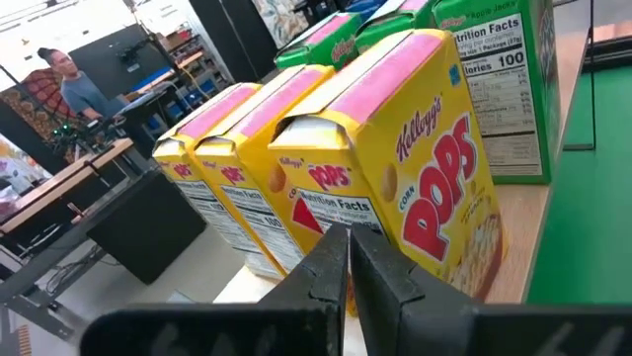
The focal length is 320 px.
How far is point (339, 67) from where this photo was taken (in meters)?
0.25

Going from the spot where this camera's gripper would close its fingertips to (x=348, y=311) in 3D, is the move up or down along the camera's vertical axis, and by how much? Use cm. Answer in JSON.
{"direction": "down", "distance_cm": 5.3}

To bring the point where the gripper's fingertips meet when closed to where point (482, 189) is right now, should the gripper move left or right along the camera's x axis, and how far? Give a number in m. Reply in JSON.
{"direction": "right", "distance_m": 0.063}

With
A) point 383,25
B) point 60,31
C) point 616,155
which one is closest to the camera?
point 383,25

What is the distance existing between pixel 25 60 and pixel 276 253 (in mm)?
4705

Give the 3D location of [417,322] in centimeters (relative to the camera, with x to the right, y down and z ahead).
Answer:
(1.6, 2.2, 5.0)

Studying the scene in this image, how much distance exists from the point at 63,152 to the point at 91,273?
1.01 metres

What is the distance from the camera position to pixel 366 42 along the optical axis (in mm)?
192

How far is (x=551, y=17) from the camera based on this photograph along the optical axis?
185 mm

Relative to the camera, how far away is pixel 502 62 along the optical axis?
160 millimetres

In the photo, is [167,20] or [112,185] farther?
[167,20]

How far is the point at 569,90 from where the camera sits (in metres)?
0.25

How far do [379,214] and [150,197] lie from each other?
2.29 m

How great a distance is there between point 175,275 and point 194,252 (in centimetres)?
18.5

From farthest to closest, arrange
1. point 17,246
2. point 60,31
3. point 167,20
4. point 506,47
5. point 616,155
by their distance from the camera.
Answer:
point 167,20 > point 60,31 > point 17,246 > point 616,155 > point 506,47

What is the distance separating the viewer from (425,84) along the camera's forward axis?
0.361 ft

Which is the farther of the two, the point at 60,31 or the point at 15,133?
the point at 60,31

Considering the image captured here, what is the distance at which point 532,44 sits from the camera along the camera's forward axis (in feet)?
0.49

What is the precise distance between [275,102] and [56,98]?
3.23 m

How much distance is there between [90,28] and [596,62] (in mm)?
4853

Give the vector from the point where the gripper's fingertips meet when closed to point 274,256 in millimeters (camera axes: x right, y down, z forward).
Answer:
(-38, 28, 90)

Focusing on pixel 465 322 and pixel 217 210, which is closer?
pixel 465 322

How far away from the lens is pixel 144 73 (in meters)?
2.69

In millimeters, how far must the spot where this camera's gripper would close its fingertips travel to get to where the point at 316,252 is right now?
31

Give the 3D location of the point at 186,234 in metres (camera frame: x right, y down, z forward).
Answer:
(-0.936, 0.379, 2.248)

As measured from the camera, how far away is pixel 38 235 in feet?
9.73

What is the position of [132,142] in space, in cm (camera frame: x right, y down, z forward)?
(-124.1, -25.4, 211.9)
